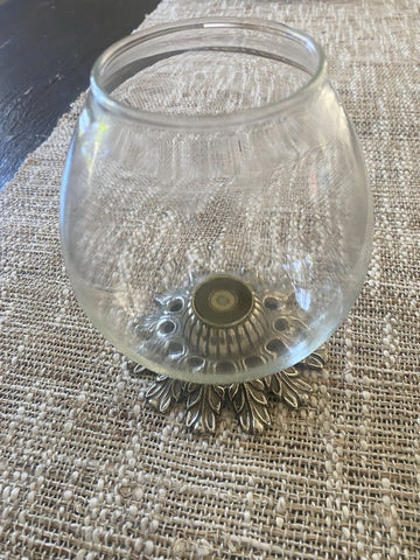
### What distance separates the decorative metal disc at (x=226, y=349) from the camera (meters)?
0.280 m

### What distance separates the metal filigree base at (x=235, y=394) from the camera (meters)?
0.277 m

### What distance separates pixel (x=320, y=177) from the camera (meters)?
0.257 m

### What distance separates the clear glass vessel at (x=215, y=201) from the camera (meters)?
0.278 m

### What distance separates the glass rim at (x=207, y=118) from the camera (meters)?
0.225 m

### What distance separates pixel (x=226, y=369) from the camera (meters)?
0.274 m

